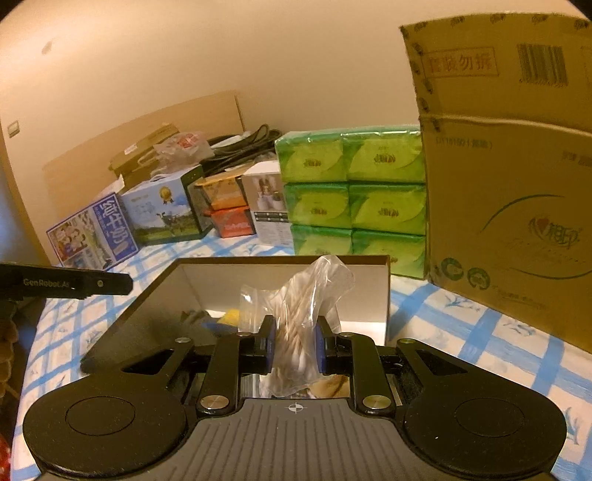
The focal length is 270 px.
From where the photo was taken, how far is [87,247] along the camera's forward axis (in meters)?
0.71

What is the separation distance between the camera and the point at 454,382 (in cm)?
5.9

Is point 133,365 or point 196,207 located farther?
point 196,207

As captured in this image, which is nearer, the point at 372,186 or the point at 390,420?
the point at 390,420

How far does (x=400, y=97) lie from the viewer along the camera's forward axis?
0.81m

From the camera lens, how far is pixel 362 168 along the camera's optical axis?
414 millimetres

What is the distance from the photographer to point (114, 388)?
53 millimetres

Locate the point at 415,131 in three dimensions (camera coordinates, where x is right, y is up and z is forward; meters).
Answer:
(0.173, 0.179, 0.345)

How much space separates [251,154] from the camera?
1273 mm

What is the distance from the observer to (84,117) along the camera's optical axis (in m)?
1.11

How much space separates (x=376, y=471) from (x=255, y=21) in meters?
1.69

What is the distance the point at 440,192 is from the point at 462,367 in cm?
33.4

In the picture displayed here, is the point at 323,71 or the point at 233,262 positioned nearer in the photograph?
the point at 233,262

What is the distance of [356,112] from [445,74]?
0.86 m

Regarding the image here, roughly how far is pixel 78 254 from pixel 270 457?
956 millimetres

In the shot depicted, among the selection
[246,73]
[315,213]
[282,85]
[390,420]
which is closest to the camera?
[390,420]

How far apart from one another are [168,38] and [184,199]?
1415 millimetres

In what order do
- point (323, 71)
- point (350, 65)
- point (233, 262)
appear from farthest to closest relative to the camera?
point (323, 71) → point (350, 65) → point (233, 262)

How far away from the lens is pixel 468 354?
28.7 cm

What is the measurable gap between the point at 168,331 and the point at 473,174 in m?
0.50

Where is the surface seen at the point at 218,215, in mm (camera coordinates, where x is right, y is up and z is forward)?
(-209, 107, 730)

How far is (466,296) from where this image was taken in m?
0.37

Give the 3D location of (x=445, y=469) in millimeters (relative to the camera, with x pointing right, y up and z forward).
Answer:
(28, -40, 34)
